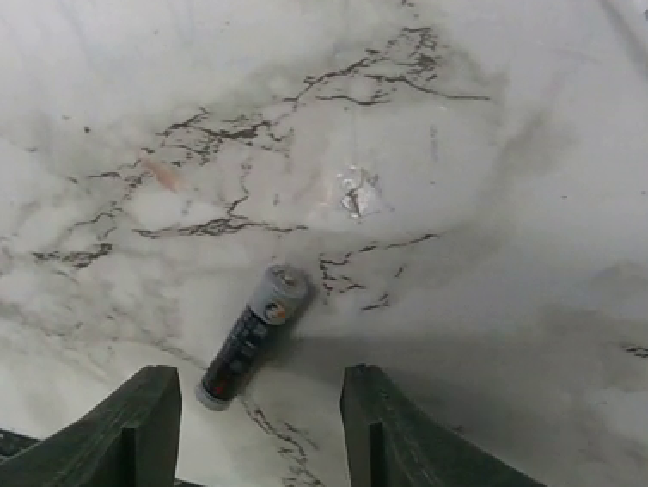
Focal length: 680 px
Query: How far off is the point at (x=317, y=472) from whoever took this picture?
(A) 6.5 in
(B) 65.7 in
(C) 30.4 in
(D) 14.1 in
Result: (A) 6.5 in
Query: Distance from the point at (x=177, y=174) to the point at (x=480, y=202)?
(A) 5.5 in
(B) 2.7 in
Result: (B) 2.7 in
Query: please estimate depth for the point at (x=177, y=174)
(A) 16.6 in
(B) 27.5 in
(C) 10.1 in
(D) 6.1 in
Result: (D) 6.1 in
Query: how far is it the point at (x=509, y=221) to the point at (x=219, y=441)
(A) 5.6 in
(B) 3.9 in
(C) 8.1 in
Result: (B) 3.9 in
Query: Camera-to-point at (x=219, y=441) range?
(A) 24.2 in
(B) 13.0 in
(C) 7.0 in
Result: (C) 7.0 in
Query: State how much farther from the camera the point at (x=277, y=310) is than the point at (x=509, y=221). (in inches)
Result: 0.9 in
